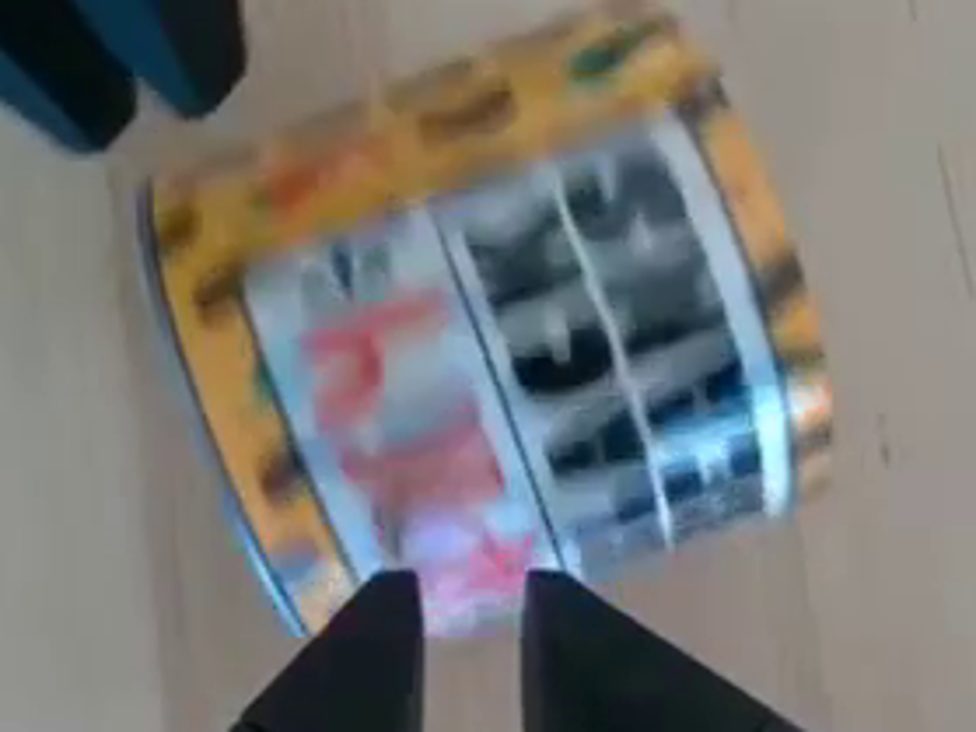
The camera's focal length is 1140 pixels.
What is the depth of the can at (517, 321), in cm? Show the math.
True span ≈ 5.9 cm
Edges: (206, 439), (782, 222)
Span in the image = √((782 - 206)² + (439 - 222)²) = 616 px
Distance from the camera = focal length · true span / span in the image = 1140 · 5.9 / 616 = 10.9 cm
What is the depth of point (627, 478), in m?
0.111
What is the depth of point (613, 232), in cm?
10.7
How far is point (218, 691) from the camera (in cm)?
16.8
